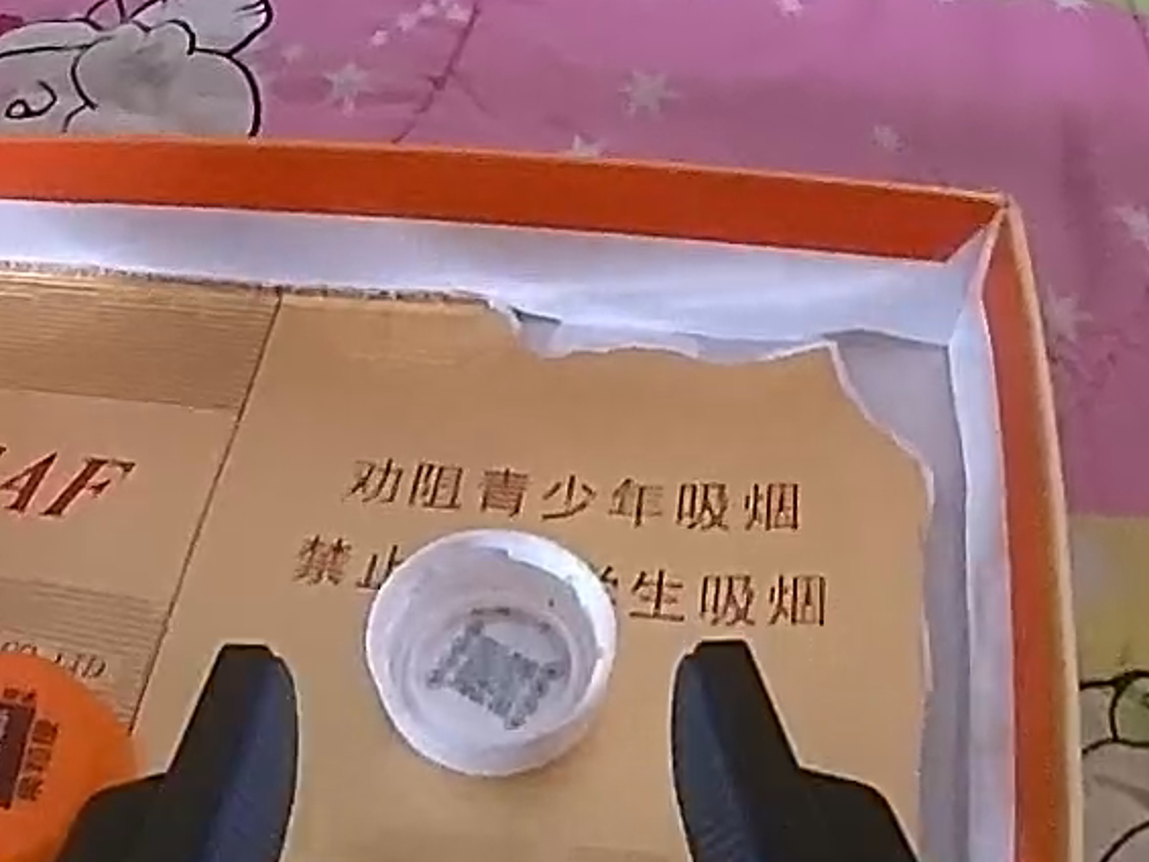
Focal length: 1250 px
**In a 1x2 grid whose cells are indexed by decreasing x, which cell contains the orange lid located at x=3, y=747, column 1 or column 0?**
column 1

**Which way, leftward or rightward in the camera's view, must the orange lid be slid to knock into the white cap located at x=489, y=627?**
rightward

